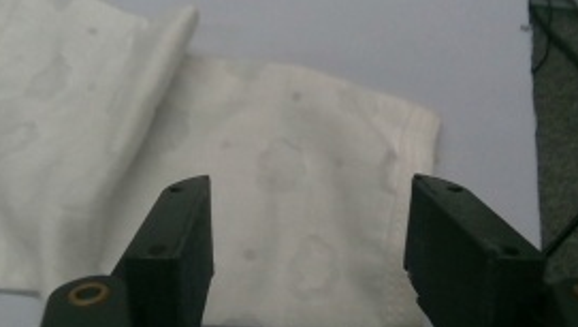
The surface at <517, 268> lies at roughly 7.0 cm from the camera.
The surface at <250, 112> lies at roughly 15.6 cm from the camera.
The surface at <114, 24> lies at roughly 17.9 cm from the camera.
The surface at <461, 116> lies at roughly 15.4 cm from the camera.
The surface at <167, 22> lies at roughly 17.5 cm from the camera.
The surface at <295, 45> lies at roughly 17.2 cm from the camera.
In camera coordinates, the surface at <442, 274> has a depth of 8.4 cm.
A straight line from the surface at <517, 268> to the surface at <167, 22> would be 14.9 cm long.
